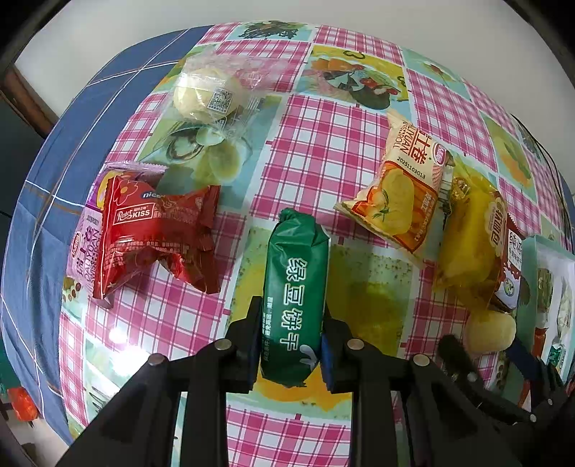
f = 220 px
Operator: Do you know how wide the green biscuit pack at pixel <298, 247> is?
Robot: 2.4 centimeters, roughly.
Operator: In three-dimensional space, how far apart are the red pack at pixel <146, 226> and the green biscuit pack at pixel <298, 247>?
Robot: About 7.2 centimeters, straight-line.
